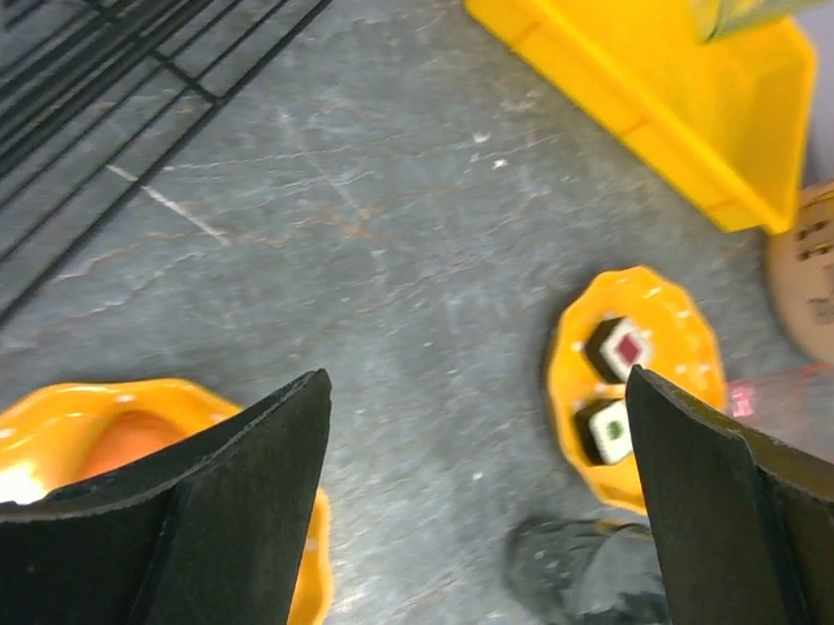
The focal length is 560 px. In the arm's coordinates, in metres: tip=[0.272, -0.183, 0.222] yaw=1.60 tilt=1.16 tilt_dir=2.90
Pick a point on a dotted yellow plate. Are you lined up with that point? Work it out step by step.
Dotted yellow plate: at (630, 293)
Going straight down, the gripper lands at: (296, 412)
Offset right in the image ≈ 0.263 m
Offset up in the image ≈ 0.101 m
Image right, in the arm's axes = (cos(yaw), sin(yaw)) = (cos(1.60), sin(1.60)) = (-0.029, 1.000)
Image up, in the arm's axes = (-sin(yaw), cos(yaw)) = (-1.000, -0.029)
Move = offset right · image right + offset up · image up = 0.263 · (-0.029, 1.000) + 0.101 · (-1.000, -0.029) = (-0.109, 0.260) m
New position = tip + move = (0.272, -0.183) + (-0.109, 0.260) = (0.163, 0.077) m
Length of the move = √((-0.109)² + 0.260²) = 0.282 m
Lined up (within 0.02 m)? 0.282 ≥ 0.02, so no
